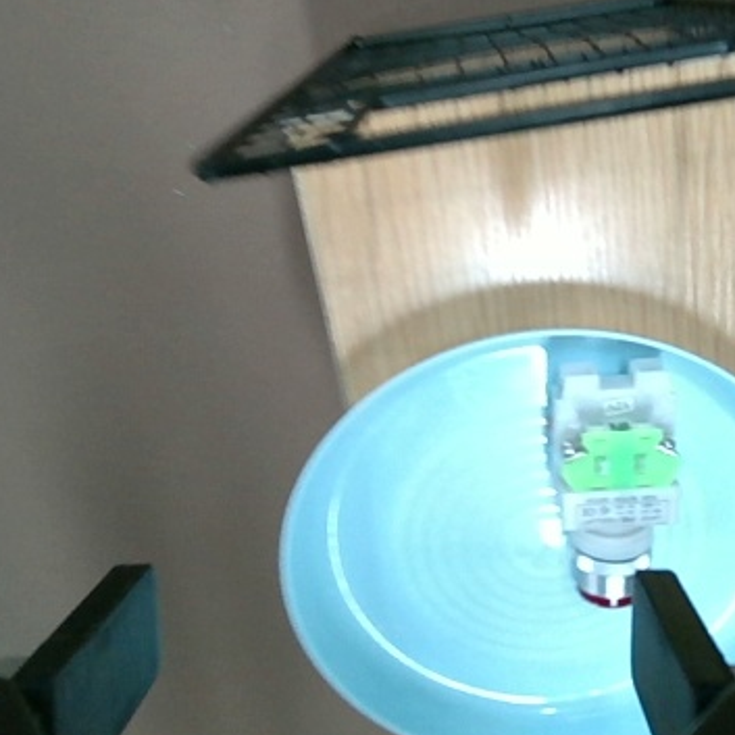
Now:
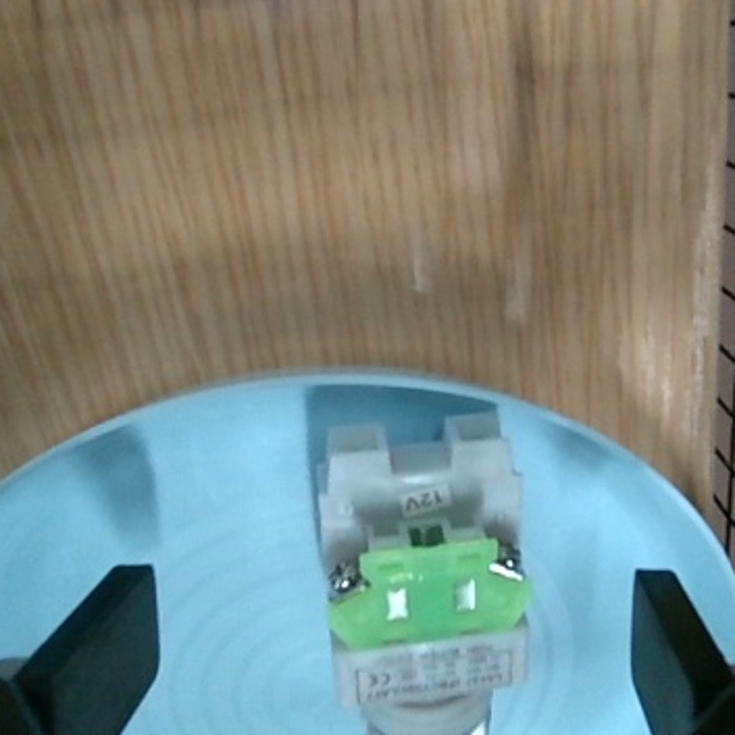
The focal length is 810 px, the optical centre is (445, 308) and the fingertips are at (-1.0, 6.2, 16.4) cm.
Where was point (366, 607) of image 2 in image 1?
[584, 466]
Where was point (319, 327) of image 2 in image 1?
[553, 307]
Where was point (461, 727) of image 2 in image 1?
[634, 551]
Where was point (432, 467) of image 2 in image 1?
[622, 386]
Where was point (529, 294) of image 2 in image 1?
[681, 288]
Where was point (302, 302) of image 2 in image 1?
[545, 294]
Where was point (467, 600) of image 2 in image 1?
[643, 466]
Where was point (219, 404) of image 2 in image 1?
[492, 349]
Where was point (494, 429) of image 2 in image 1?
[660, 366]
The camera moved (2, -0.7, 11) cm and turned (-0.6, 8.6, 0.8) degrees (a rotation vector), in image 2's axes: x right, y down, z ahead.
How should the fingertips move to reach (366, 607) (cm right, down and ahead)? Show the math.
Same point in image 1: (584, 466)
Lens distortion: small
With the camera's turn undone = (584, 466) rotated by (0.6, -8.6, -0.8) degrees = (463, 454)
Disparity in y = 454 - 607 = -153 px
Pixels from centre = 454 - 308 = 146 px
Depth = (focal length × move down - pixels from centre × move ahead) / disparity = (810 × (-0.7) - 146 × 11) / (-153) = (-567 - 1606) / (-153) = -2173 / (-153) = 14.2 cm
Right of the camera = (x - centre x) × depth / focal length = (366 - 445) × 14.2 / 810 = -1.4 cm
Down from the camera = (y - centre y) × depth / focal length = (607 - 308) × 14.2 / 810 = 5.2 cm
From the fingertips = (right, down, depth) - fingertips = (-1.4, 5.2, 14.2) - (-1.0, 6.2, 16.4) = (-0.4, -1.0, -2.2) cm
Would the fingertips close on that exact spot? maybe
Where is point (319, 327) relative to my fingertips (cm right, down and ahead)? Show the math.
Same point in image 1: (553, 307)
Lens distortion: small
With the camera's turn undone = (553, 307) rotated by (0.6, -8.6, -0.8) degrees = (431, 298)
Disparity in x = 431 - 319 = 112 px
Pixels from centre = 431 - 445 = -14 px
Depth = (focal length × move right - pixels from centre × move ahead) / disparity = (810 × 2 - (-14) × 11) / 112 = (1620 - (-154)) / 112 = 1774 / 112 = 15.8 cm
Right of the camera = (x - centre x) × depth / focal length = (319 - 445) × 15.8 / 810 = -2.5 cm
Down from the camera = (y - centre y) × depth / focal length = (327 - 308) × 15.8 / 810 = 0.4 cm
From the fingertips = (right, down, depth) - fingertips = (-2.5, 0.4, 15.8) - (-1.0, 6.2, 16.4) = (-1.5, -5.8, -0.6) cm
Would the fingertips close on that exact spot? no
